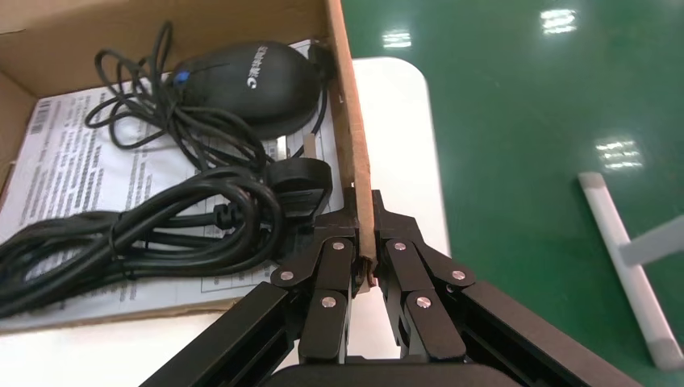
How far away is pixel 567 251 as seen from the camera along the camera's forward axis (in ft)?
2.605

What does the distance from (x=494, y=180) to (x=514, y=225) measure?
0.119 metres

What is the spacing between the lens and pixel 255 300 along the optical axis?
91 millimetres

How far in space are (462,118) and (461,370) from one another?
0.941m

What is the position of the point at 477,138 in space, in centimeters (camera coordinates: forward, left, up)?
(90.6, -34.3, 15.3)

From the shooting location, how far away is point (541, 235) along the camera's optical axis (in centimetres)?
80.9

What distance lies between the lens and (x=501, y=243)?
812 mm

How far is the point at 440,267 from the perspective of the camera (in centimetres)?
10.3

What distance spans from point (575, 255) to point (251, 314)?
35.33 inches

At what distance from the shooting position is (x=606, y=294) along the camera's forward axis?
0.763m

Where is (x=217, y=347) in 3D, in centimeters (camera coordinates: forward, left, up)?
(7.6, 2.8, -3.3)

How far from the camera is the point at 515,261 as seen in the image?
79.8 centimetres

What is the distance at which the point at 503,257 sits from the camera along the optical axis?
31.66 inches

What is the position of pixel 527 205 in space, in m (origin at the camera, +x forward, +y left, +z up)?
(0.833, -0.435, -0.018)

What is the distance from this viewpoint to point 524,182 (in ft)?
2.796
